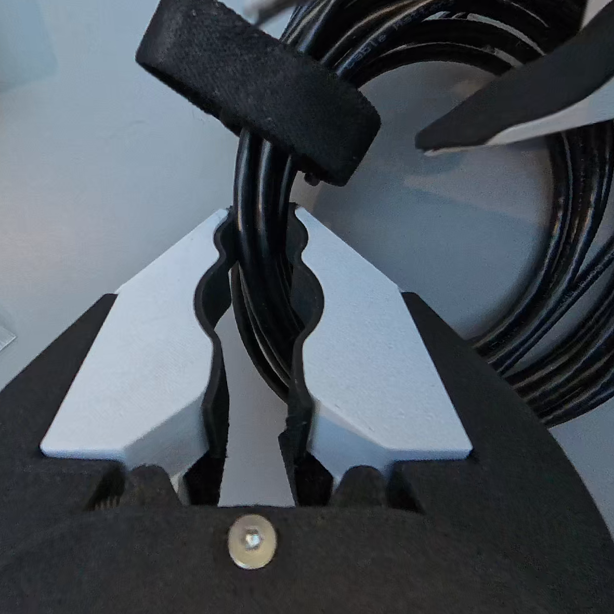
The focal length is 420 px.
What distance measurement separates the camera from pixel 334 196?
0.19 m

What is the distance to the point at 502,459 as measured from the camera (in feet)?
0.23

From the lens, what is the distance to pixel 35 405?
6.9 centimetres

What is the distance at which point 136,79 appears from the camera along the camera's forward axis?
6.86 inches

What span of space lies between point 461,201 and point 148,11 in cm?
16.7

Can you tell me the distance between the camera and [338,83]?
10.1cm

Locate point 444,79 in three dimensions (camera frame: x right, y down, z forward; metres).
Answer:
(0.059, -0.102, 0.178)

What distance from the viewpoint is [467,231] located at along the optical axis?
0.20 metres

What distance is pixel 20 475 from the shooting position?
61mm

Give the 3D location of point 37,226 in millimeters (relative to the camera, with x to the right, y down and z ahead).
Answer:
(-135, -41, 192)

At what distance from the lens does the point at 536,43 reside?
0.15 m

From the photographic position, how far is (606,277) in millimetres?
201

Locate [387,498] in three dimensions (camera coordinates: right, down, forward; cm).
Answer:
(1.1, 2.8, 7.0)
